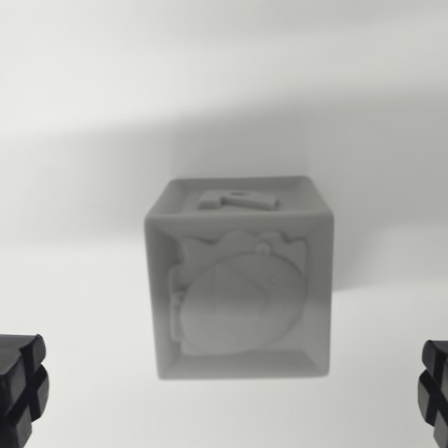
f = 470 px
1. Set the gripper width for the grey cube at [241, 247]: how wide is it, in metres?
roughly 0.054 metres
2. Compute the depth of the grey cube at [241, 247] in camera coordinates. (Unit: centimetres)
roughly 13.8 centimetres
